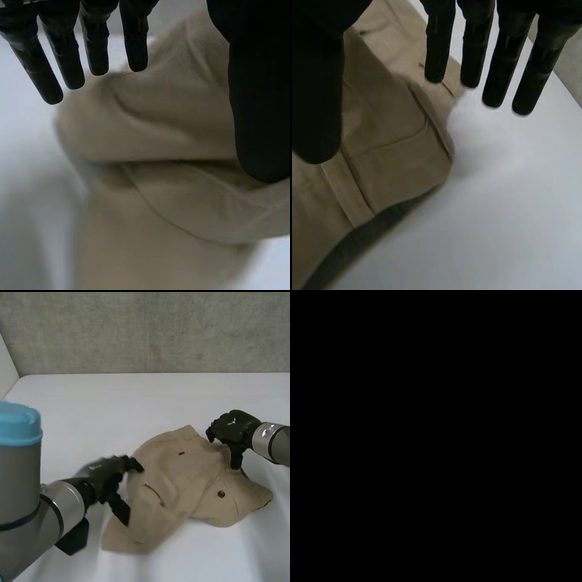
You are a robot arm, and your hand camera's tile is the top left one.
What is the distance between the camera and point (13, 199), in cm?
31.7 centimeters
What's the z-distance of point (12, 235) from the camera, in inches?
11.3 inches
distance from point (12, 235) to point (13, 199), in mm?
50 millimeters
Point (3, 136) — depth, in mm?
380 millimeters
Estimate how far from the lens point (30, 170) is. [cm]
35.6 centimeters
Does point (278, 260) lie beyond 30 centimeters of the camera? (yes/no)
Yes
